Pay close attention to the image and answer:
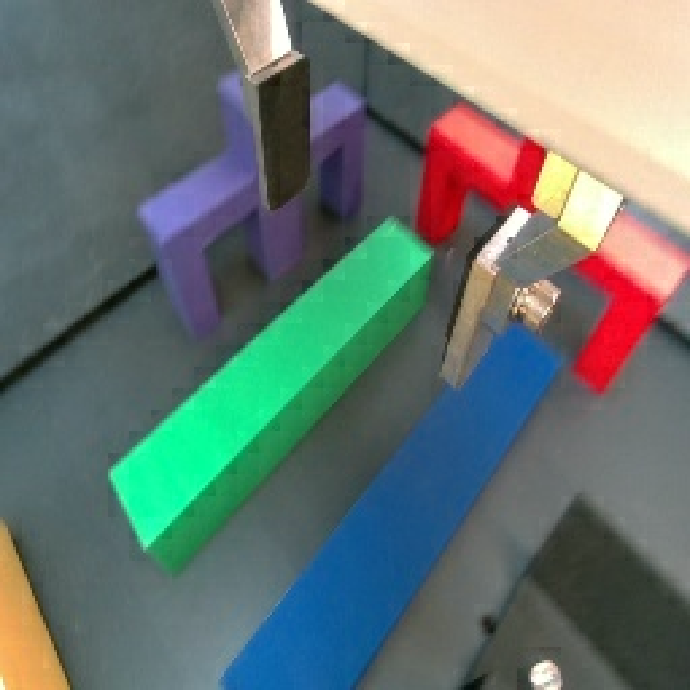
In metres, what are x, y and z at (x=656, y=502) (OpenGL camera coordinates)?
(0.174, -0.063, -0.228)

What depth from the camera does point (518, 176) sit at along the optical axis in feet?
0.789

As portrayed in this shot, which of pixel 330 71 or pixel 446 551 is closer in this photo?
pixel 446 551

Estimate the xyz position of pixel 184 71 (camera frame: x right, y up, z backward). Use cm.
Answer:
(-11.2, 15.3, -30.8)

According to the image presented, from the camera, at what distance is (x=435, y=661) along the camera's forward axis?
0.636 feet

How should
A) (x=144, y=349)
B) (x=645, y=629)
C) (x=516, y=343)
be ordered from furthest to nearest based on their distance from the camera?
(x=144, y=349) > (x=516, y=343) > (x=645, y=629)

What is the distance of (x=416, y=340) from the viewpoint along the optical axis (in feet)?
0.916

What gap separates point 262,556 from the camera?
0.216 meters

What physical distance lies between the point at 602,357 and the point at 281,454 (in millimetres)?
192

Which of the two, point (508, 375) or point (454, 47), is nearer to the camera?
point (454, 47)

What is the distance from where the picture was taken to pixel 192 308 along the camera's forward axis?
264 mm

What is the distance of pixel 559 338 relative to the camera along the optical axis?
0.917ft

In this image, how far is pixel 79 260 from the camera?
0.274m

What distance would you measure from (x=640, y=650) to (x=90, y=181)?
0.358 m

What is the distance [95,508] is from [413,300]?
20.7cm

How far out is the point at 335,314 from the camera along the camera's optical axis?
24.2 cm

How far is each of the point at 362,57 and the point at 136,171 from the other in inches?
8.62

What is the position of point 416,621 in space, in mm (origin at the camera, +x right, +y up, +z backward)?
(38, -99, -202)

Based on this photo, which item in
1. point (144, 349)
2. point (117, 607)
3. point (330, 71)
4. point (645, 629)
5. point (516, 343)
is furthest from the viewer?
point (330, 71)

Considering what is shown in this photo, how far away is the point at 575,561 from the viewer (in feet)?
0.632

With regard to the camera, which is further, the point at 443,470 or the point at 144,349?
the point at 144,349

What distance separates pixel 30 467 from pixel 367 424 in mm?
194

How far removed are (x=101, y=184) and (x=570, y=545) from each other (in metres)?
0.317
